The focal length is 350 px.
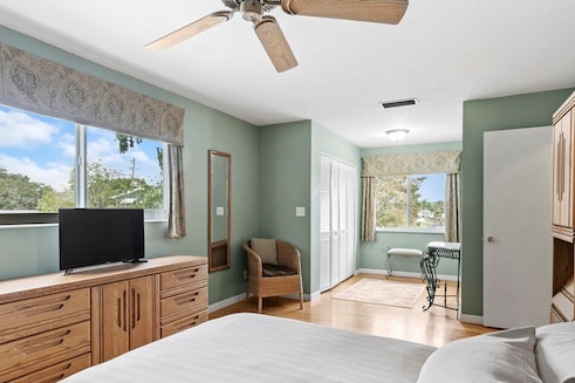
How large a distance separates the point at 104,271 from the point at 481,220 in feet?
12.8

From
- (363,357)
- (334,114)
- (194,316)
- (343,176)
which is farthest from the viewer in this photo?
(343,176)

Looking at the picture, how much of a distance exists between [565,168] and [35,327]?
3.51 m

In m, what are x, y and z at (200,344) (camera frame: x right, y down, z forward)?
(-0.42, 0.74, 1.64)

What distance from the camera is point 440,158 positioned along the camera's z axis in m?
6.50

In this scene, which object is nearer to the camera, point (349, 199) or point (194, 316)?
point (194, 316)

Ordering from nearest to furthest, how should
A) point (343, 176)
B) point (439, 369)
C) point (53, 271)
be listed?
point (439, 369) < point (53, 271) < point (343, 176)

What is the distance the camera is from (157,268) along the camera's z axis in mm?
2982

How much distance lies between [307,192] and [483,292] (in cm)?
245

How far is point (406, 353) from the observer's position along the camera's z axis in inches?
62.1

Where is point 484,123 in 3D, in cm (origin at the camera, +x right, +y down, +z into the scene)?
(225, -77, 405)

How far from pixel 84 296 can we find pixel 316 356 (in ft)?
5.88

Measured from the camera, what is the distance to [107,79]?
10.5ft

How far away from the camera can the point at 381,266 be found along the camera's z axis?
6937 mm

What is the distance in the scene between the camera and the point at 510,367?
1027 mm

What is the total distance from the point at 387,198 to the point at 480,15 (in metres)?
5.02

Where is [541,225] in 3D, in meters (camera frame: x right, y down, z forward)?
(2.59, 0.35, 3.57)

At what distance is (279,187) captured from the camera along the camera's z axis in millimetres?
5193

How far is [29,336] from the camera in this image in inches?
82.7

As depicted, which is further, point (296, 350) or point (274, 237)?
point (274, 237)

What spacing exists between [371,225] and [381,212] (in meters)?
0.38

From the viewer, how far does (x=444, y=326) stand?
3.87 meters

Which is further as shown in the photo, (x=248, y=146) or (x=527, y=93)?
(x=248, y=146)
